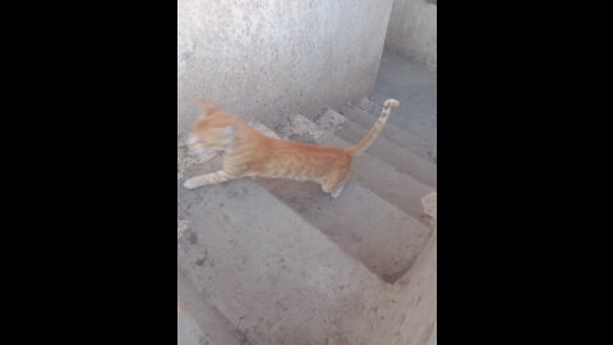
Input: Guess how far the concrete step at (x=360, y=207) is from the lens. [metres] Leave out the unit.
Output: 1.3
